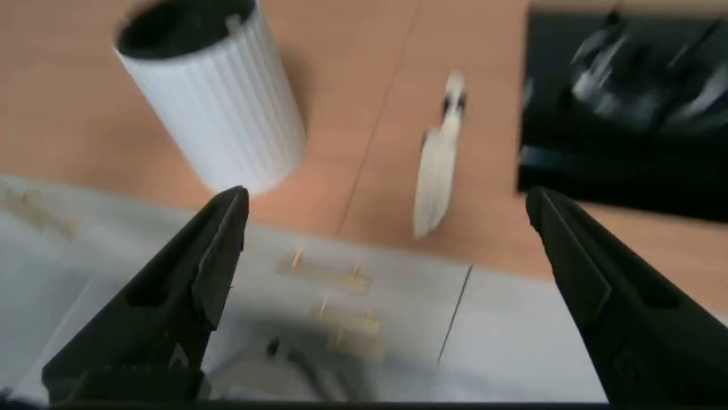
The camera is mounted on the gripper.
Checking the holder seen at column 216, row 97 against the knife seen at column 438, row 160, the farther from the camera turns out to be the knife.
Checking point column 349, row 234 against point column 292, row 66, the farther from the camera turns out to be point column 292, row 66.
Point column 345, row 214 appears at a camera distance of 0.420 m.
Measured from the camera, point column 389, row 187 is 0.431 m away.
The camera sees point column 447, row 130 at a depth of 0.447 m.
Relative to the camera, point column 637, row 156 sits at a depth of 0.410 m.
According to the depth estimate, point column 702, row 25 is 0.478 m from the camera.
